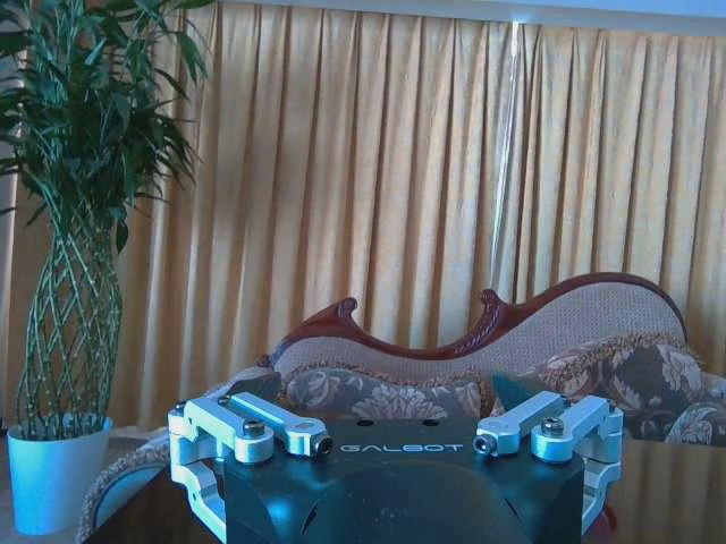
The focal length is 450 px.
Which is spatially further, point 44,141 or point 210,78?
point 210,78

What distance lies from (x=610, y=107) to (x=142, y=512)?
105.28 inches

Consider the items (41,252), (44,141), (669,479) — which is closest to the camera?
(669,479)

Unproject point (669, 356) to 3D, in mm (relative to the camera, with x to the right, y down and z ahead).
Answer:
(1023, 265, 1488)

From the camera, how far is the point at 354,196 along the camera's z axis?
7.558ft

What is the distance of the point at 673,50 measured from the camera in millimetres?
2301

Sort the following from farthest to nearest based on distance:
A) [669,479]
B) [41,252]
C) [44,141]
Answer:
[41,252] → [44,141] → [669,479]

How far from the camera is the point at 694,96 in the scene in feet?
7.56

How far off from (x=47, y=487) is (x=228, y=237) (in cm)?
128.3

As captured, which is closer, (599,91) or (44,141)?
(44,141)

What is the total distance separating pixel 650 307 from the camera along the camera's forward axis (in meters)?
1.72

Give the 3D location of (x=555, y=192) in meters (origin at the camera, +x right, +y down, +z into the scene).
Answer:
(0.991, -0.445, 2.319)

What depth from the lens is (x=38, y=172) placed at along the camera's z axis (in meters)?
1.56

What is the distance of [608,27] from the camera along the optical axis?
7.479 ft

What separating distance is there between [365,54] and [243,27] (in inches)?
25.52

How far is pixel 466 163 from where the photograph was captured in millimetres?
2279

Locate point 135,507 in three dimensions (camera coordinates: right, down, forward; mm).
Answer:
(-189, 190, 365)

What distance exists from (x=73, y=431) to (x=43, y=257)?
104.9 centimetres

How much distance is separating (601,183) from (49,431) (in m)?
2.70

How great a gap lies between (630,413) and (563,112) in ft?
5.16

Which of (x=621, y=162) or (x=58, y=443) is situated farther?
(x=621, y=162)

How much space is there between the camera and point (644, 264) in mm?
2307

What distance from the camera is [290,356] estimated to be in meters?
1.72
